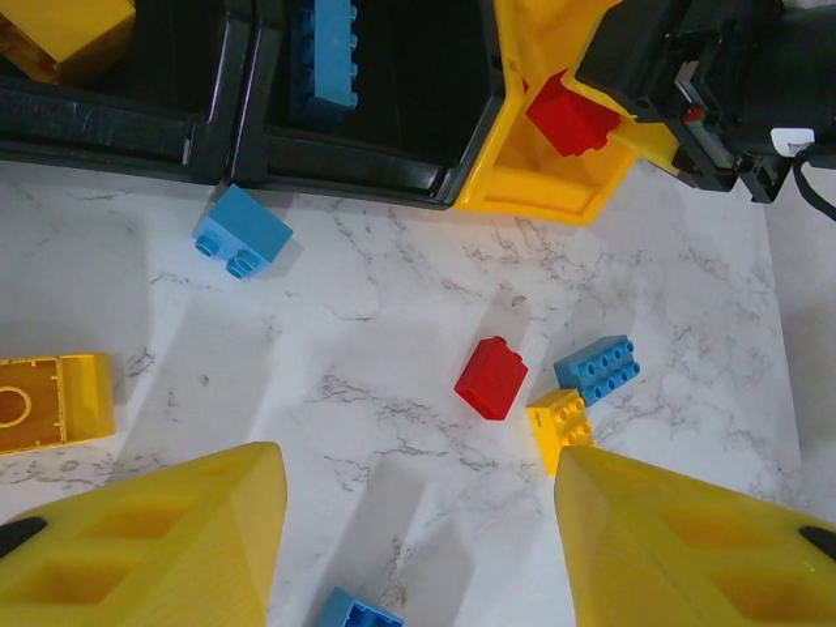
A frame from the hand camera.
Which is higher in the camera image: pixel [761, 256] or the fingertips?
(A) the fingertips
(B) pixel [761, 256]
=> B
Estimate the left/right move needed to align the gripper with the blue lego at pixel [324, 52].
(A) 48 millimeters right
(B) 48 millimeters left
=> B
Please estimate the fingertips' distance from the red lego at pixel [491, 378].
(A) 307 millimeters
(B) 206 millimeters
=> B
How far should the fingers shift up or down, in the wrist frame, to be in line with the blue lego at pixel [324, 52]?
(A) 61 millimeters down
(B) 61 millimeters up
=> B
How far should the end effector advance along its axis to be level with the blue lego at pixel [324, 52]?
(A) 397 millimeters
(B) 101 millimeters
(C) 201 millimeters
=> C
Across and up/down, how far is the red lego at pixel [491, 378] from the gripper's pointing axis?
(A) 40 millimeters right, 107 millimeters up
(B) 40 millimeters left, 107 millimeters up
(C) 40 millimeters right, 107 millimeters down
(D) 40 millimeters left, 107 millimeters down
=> C
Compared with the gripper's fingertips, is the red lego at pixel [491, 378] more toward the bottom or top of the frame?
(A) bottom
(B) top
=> B
